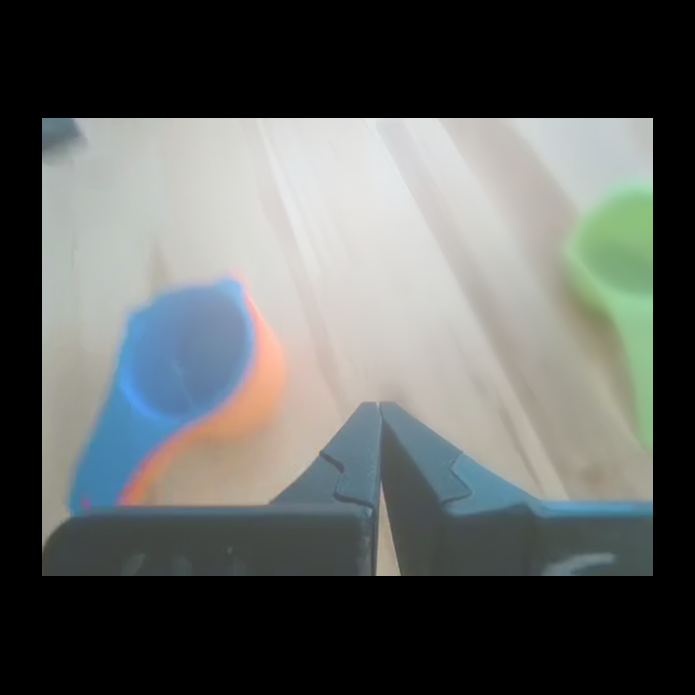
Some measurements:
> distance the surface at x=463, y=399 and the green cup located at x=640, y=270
Approximately 5.0 inches
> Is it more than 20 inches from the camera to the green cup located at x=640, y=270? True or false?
False
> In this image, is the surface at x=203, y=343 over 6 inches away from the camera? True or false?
True
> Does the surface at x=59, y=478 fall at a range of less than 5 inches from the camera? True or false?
False
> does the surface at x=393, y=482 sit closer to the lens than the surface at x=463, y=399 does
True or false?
True
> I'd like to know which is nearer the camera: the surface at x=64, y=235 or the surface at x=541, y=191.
The surface at x=541, y=191
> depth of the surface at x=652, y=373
Approximately 7.7 inches
